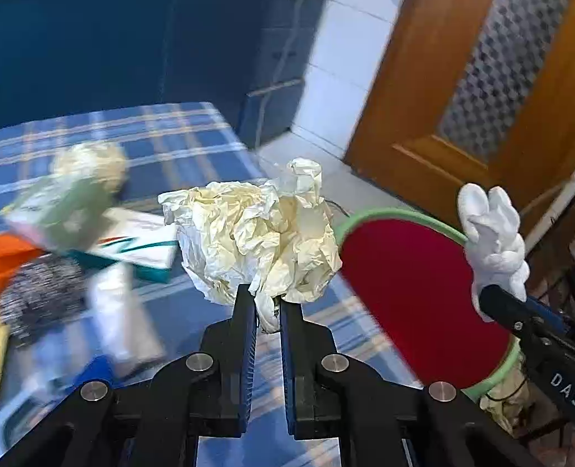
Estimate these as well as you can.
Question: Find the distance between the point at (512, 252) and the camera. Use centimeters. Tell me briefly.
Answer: 17.5 cm from the camera.

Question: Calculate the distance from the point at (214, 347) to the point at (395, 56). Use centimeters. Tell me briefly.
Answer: roughly 124.7 cm

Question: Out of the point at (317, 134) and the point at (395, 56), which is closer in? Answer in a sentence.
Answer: The point at (395, 56) is in front.

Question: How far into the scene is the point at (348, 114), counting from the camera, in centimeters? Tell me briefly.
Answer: Somewhere near 136.9 cm.

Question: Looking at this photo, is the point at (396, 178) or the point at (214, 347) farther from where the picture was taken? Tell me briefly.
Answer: The point at (396, 178).

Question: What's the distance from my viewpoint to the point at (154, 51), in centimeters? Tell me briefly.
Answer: Roughly 66.3 cm from the viewpoint.

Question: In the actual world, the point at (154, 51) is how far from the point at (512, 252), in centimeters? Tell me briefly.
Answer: Roughly 78.3 cm in a straight line.

